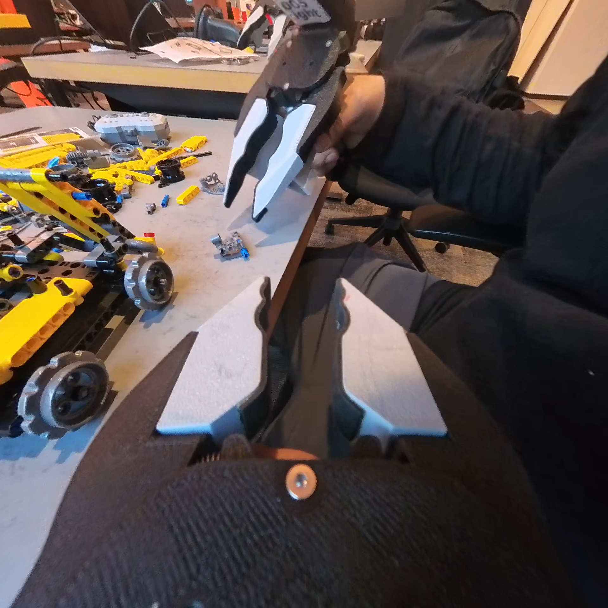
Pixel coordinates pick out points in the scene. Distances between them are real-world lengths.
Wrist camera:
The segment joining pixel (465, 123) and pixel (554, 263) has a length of 18.5 cm.
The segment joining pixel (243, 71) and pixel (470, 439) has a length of 66.9 cm.
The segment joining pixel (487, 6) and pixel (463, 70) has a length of 15.7 cm.
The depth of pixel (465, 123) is 26.1 cm.
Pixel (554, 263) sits 16.6 cm from the camera.
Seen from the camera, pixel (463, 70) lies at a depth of 71.3 cm.
